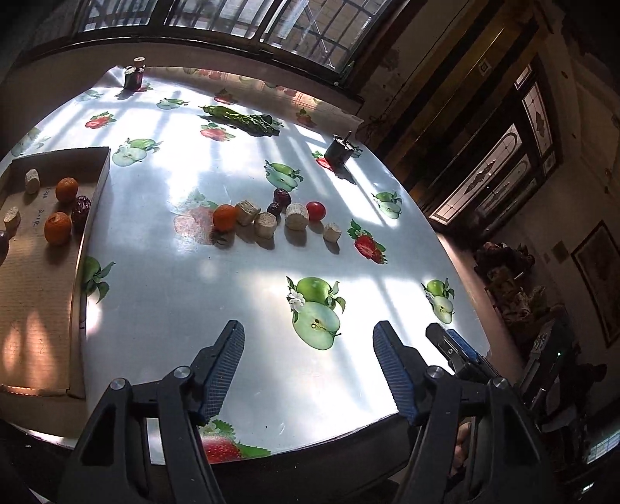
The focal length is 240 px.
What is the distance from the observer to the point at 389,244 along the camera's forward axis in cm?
43.4

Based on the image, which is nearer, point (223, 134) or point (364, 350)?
point (364, 350)

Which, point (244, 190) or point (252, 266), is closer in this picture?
point (252, 266)

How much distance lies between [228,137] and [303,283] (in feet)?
1.117

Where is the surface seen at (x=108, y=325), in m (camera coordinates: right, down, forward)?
(-0.174, 0.055, 0.146)

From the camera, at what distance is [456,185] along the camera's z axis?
2.215 meters

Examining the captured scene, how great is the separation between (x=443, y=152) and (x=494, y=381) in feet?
5.519

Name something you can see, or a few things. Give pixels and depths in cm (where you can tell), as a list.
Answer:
- small jar [135, 76]
- glossy fruit-print cloth [240, 295]: 23.3 cm
- red tomato [315, 210]: 34.9 cm
- cardboard tray [89, 217]
- dark square holder [339, 152]: 52.1 cm

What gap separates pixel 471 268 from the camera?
2913mm

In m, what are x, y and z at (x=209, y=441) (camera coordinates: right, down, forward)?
(-0.077, 0.138, 0.133)

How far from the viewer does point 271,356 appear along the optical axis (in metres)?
0.209

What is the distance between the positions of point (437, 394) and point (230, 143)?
18.59 inches

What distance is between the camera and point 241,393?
174 mm

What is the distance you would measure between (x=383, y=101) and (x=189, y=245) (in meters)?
1.601

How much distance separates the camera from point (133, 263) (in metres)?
0.191

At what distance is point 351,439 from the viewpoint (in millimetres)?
175

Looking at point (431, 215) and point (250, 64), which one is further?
point (431, 215)

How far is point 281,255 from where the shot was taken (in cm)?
29.2
